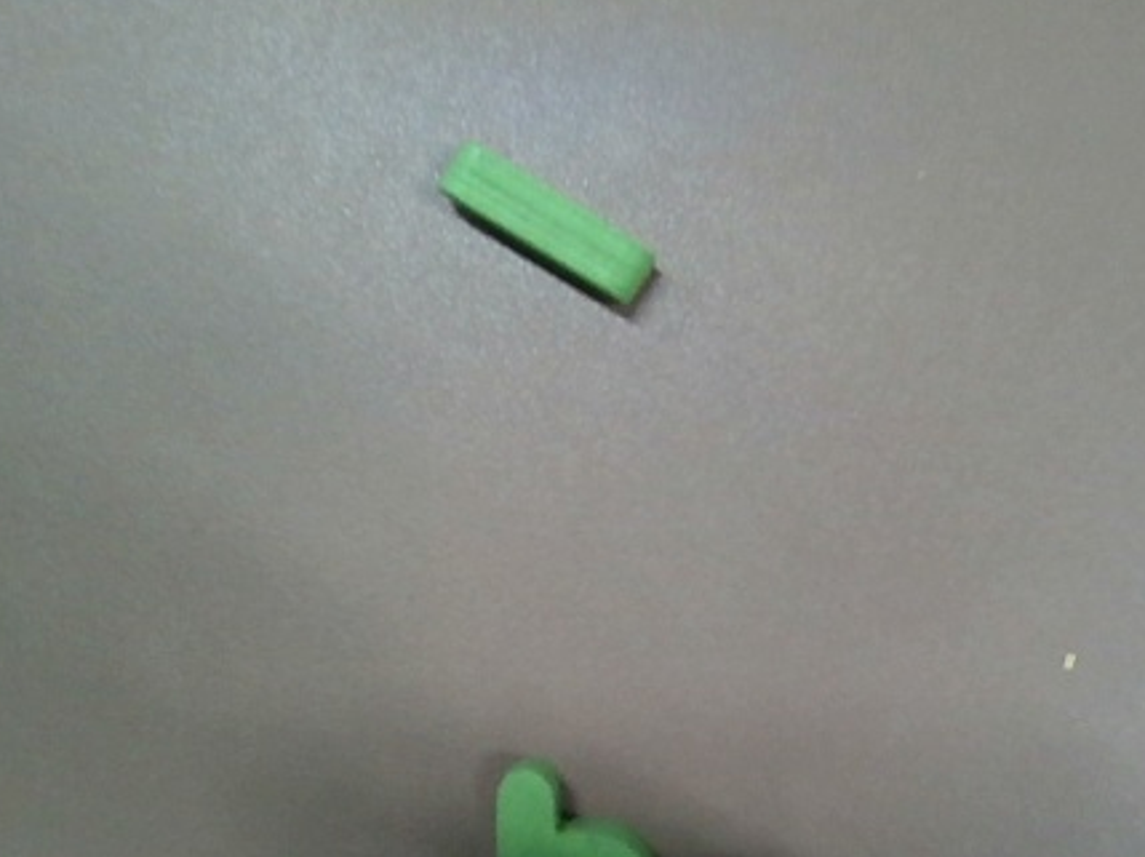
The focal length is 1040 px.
> Next: overall length of the thin green bar. Reply in plain English.
Roughly 0.033 meters at its longest.
